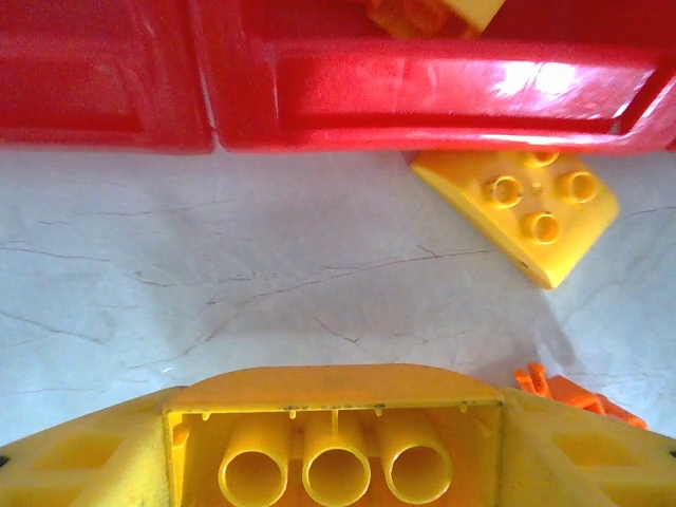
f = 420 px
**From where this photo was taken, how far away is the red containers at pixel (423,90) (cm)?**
9.8 centimeters

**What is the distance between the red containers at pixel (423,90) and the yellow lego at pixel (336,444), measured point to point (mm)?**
80 millimeters

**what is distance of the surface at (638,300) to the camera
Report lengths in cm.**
14.7 centimeters

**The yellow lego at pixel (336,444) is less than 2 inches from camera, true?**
No

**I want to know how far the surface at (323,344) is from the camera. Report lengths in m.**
0.140 meters

